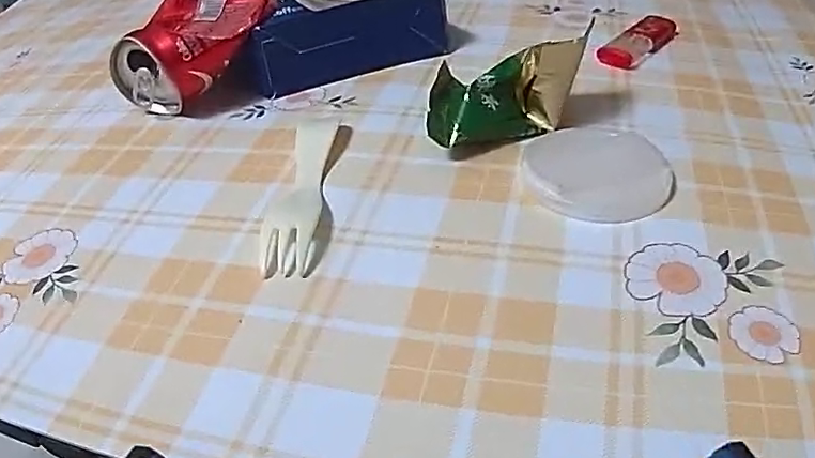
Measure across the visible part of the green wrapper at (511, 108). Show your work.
Physical size ≈ 3.7 cm
Edges: (502, 61), (517, 138)
Size in pixels = √((517 - 502)² + (138 - 61)²) = 78 px
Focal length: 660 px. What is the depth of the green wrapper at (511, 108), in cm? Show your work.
Distance = focal length · physical size / size in pixels = 660 · 3.7 / 78 = 31.3 cm
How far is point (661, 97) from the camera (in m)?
0.335
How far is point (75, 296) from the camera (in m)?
0.236
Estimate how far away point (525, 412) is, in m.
0.188
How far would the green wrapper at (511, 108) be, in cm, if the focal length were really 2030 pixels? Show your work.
Distance = focal length · physical size / size in pixels = 2030 · 3.7 / 78 = 96.3 cm
